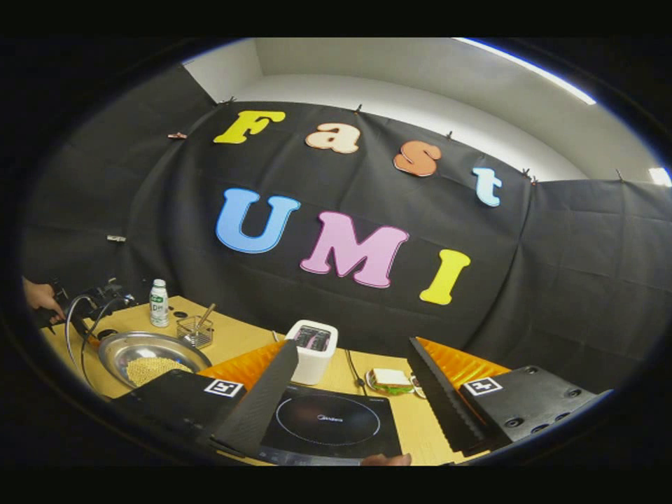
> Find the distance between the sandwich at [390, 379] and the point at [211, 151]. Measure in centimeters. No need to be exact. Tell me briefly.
Measured point to point, the sandwich at [390, 379] and the point at [211, 151] are 121 cm apart.
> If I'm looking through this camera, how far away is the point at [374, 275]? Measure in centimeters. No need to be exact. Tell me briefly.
From the viewpoint of this photo, the point at [374, 275] is 76 cm away.
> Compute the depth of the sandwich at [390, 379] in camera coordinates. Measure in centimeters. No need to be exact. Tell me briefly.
The camera is separated from the sandwich at [390, 379] by 45 cm.
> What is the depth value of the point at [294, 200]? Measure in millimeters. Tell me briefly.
The depth of the point at [294, 200] is 761 mm.
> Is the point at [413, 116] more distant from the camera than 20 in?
Yes
